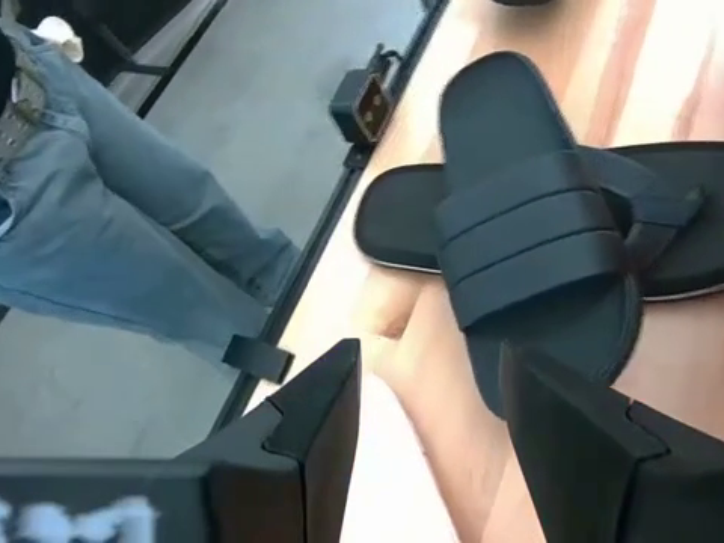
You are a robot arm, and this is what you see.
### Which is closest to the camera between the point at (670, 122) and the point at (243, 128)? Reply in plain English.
I'd say the point at (670, 122).

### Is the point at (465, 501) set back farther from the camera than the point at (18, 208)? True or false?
false

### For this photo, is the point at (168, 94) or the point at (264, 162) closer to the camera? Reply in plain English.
I'd say the point at (264, 162).

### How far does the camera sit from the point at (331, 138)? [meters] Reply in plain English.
Estimated at 1.52 metres.

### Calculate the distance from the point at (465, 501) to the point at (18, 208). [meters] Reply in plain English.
Around 0.61 metres, point to point.

